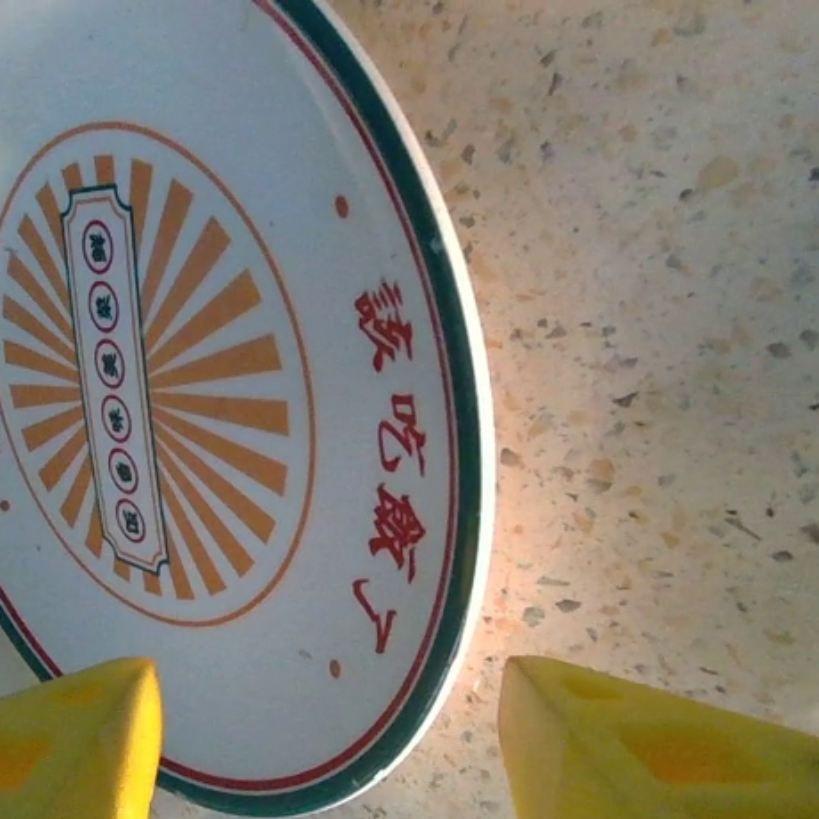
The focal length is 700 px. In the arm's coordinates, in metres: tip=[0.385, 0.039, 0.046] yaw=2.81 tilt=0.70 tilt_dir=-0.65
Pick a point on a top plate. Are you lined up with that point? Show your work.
Top plate: pixel (193, 346)
Spot straight below the gripper: (422, 622)
Error right in the image: about -0.059 m
Error up in the image: about 0.039 m
Image right, in the arm's axes = (cos(yaw), sin(yaw)) = (cos(2.81), sin(2.81)) = (-0.946, 0.326)
Image up, in the arm's axes = (-sin(yaw), cos(yaw)) = (-0.326, -0.946)
Move = error right * image right + error up * image up = -0.059 * (-0.946, 0.326) + 0.039 * (-0.326, -0.946) = (0.043, -0.056) m
Target = tip + move = (0.385, 0.039) + (0.043, -0.056) = (0.428, -0.017) m
Distance to move = sqrt(0.043^2 + (-0.056)^2) = 0.071 m
Lined up (within 0.02 m)? 0.071 >= 0.02, so no
